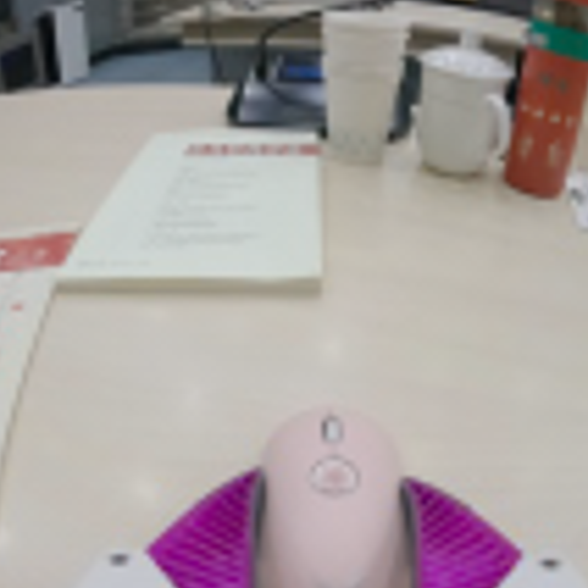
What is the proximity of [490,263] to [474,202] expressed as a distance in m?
0.09

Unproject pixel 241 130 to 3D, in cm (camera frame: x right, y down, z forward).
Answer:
(-5.8, -17.4, 49.7)

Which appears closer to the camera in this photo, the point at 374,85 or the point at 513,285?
the point at 513,285

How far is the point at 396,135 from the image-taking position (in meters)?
0.50

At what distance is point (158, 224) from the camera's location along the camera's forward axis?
1.154 ft

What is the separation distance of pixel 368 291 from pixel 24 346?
220mm

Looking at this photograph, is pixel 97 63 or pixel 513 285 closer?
pixel 513 285

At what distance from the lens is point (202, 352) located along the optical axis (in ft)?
0.88

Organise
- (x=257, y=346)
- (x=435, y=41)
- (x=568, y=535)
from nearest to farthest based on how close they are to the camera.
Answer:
(x=568, y=535)
(x=257, y=346)
(x=435, y=41)

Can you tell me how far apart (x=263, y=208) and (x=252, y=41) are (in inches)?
55.26

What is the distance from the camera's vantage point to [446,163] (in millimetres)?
424

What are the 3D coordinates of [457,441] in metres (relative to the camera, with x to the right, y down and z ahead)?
(0.078, 0.071, 0.219)

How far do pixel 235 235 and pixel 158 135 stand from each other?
0.23m

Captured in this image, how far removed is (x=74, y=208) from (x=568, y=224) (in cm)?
43.7

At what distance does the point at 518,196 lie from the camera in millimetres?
413

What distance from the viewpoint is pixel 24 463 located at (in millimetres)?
205

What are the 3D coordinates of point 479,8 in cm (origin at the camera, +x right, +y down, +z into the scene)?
(94.9, -152.1, 210.5)

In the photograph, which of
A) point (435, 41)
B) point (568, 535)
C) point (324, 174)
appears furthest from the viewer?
point (435, 41)

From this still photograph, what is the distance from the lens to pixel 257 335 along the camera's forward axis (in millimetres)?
277

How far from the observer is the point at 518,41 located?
4.138ft

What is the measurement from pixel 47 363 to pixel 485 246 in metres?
0.31

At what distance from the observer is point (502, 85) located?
1.197 feet

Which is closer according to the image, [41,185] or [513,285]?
[513,285]
